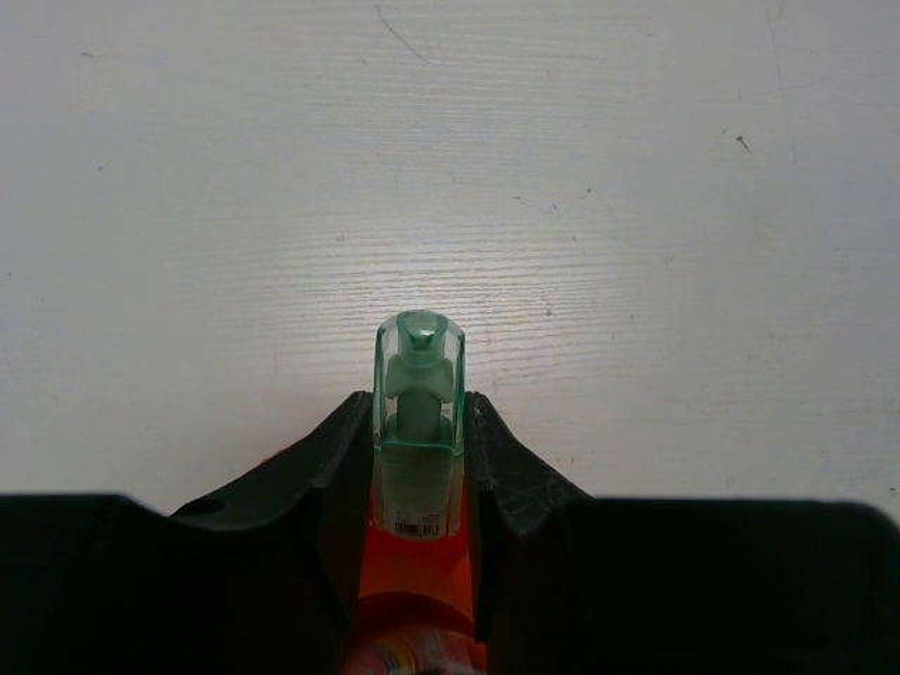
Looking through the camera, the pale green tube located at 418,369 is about 13.5 cm away.
